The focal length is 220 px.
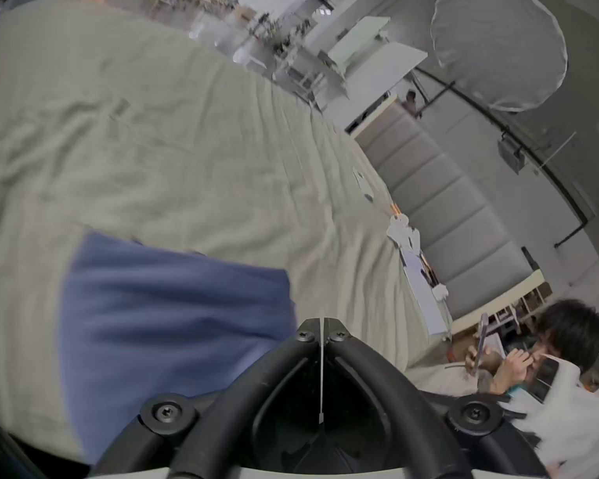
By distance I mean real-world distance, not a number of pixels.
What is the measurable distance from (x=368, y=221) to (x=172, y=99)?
1.860 feet

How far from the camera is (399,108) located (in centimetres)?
99.7

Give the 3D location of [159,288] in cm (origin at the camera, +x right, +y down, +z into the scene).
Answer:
(-12.6, 4.5, 17.4)

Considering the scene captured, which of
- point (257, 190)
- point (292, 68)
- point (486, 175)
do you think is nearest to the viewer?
point (257, 190)

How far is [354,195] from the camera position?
65.4cm

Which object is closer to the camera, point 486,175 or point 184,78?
point 184,78

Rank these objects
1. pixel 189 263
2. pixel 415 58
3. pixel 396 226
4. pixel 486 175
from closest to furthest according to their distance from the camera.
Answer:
pixel 189 263
pixel 396 226
pixel 415 58
pixel 486 175

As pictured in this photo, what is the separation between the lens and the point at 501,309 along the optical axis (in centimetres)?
55.0

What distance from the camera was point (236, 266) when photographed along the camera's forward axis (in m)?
0.24

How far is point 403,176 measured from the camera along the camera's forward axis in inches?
36.52

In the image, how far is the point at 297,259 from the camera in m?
0.33

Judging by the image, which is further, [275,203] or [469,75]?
[469,75]

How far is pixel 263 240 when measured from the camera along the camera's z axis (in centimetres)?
30.7

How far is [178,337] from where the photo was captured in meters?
0.17

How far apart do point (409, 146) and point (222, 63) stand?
89.5cm

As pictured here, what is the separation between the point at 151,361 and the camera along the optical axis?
137 millimetres

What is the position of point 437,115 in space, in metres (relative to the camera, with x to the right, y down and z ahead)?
(5.351, -4.850, 6.671)

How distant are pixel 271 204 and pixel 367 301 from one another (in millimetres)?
245

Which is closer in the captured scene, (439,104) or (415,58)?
(415,58)

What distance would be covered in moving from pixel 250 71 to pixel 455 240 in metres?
1.09

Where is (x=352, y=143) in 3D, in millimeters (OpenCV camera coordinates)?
(282, -521, 1108)

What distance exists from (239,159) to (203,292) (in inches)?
10.09

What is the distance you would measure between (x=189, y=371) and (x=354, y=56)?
4495 mm
